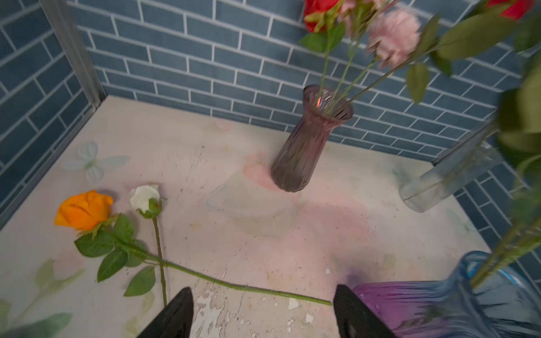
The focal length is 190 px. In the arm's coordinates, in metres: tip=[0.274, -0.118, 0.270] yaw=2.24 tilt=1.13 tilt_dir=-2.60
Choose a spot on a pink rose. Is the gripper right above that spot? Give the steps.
Pink rose: at (393, 35)
Going straight down, the gripper lands at: (218, 318)
Gap right in the picture ≈ 0.183 m
Gap up in the picture ≈ 0.313 m
Picture right, in the arm's axes = (cos(yaw), sin(yaw)) = (cos(2.24), sin(2.24)) = (-0.620, 0.784)
Picture up, in the arm's axes = (-sin(yaw), cos(yaw)) = (-0.784, -0.620)
Move = gap right × picture right + gap up × picture up = 0.183 × (-0.620, 0.784) + 0.313 × (-0.784, -0.620) = (-0.359, -0.051) m
Target = tip + move = (0.274, -0.118) + (-0.359, -0.051) = (-0.085, -0.169) m
Length of the move = √((-0.359)² + (-0.051)²) = 0.363 m
Lined up (within 0.02 m)? 0.363 ≥ 0.02, so no
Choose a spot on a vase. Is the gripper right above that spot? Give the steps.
Vase: at (296, 161)
Going straight down, the gripper lands at: (218, 318)
Gap right in the picture ≈ 0.126 m
Gap up in the picture ≈ 0.272 m
Picture right, in the arm's axes = (cos(yaw), sin(yaw)) = (cos(2.24), sin(2.24)) = (-0.620, 0.784)
Picture up, in the arm's axes = (-sin(yaw), cos(yaw)) = (-0.784, -0.620)
Move = gap right × picture right + gap up × picture up = 0.126 × (-0.620, 0.784) + 0.272 × (-0.784, -0.620) = (-0.291, -0.070) m
Target = tip + move = (0.274, -0.118) + (-0.291, -0.070) = (-0.017, -0.188) m
Length of the move = √((-0.291)² + (-0.070)²) = 0.299 m
Lined up (within 0.02 m)? 0.299 ≥ 0.02, so no
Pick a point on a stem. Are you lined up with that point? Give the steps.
Stem: at (155, 220)
Going straight down, the gripper lands at: (218, 318)
Gap right in the picture ≈ -0.142 m
Gap up in the picture ≈ 0.146 m
Picture right, in the arm's axes = (cos(yaw), sin(yaw)) = (cos(2.24), sin(2.24)) = (-0.620, 0.784)
Picture up, in the arm's axes = (-sin(yaw), cos(yaw)) = (-0.784, -0.620)
Move = gap right × picture right + gap up × picture up = -0.142 × (-0.620, 0.784) + 0.146 × (-0.784, -0.620) = (-0.026, -0.202) m
Target = tip + move = (0.274, -0.118) + (-0.026, -0.202) = (0.248, -0.320) m
Length of the move = √((-0.026)² + (-0.202)²) = 0.204 m
Lined up (within 0.02 m)? 0.204 ≥ 0.02, so no
